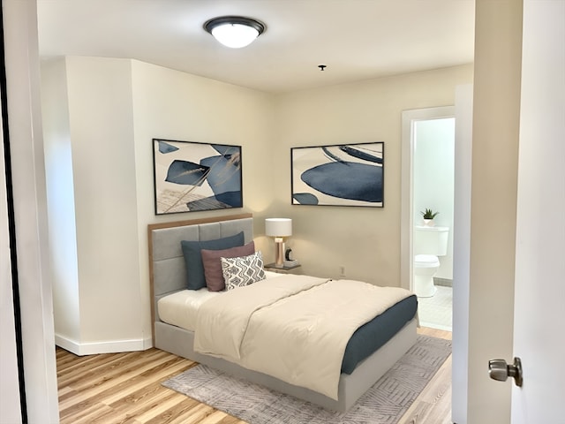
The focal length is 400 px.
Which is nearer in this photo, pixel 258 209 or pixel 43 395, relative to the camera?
pixel 43 395

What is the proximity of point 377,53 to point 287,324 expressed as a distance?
94.5 inches

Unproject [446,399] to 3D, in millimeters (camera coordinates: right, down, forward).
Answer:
(1142, 1308, 2791)

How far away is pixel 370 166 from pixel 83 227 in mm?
2960

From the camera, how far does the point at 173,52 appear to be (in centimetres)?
334

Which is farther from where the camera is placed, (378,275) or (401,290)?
(378,275)

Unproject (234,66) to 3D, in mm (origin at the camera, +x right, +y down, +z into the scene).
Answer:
(-457, -1381, 3807)

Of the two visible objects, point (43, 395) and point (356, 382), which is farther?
point (356, 382)

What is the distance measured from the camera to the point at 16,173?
0.62 m

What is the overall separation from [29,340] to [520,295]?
1.03 metres

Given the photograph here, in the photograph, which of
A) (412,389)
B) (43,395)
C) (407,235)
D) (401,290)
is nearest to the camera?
(43,395)

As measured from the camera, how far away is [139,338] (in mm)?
3672

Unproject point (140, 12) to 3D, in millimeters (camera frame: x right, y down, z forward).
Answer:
(-894, -1257, 2527)

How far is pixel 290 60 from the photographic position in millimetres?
3627

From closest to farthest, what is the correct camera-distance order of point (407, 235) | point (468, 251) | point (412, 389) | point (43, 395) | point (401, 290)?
point (43, 395)
point (468, 251)
point (412, 389)
point (401, 290)
point (407, 235)

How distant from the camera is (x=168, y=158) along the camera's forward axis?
384 centimetres

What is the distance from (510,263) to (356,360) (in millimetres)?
1268

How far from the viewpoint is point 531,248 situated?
0.84m

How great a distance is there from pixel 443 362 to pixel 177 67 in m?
3.54

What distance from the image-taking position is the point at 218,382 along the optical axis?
306 cm

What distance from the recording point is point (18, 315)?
63 centimetres

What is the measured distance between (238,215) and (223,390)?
83.3 inches

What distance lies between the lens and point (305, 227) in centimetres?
507
